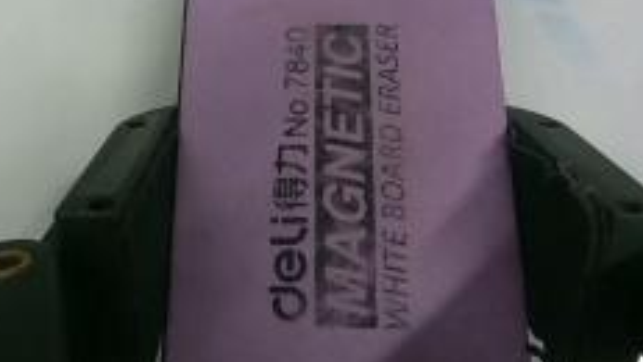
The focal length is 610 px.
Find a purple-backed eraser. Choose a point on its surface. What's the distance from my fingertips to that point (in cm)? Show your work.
Where the fingertips would meet: pixel (329, 174), depth ≈ 11.4 cm
Purple-backed eraser: pixel (346, 360), depth ≈ 7.6 cm
Ahead = object depth - fingertip depth = 7.6 - 11.4 = -3.8 cm
Right of the fingertips ≈ -0.1 cm
Down from the fingertips ≈ 2.1 cm
Total distance = sqrt(ahead^2 + right^2 + down^2) = sqrt((-3.8)^2 + (-0.1)^2 + 2.1^2) = 4.3 cm
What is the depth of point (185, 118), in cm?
8.7
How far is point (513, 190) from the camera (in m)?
0.082
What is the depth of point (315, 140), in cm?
8.4
